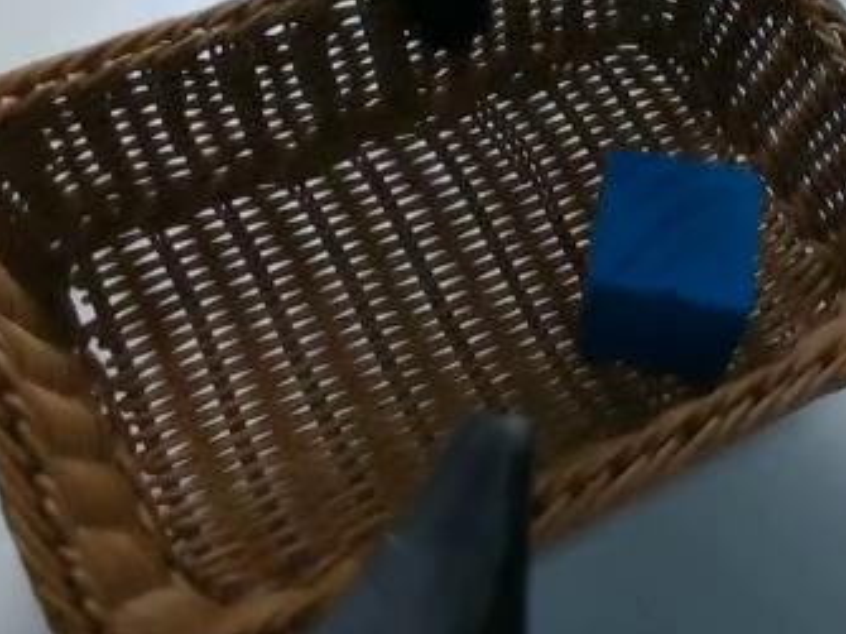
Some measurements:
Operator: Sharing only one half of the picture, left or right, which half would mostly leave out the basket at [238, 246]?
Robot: Right.
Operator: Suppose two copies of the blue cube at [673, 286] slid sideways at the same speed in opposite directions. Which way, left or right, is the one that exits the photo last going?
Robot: Left.
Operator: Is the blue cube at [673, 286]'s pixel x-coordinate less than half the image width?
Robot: No.
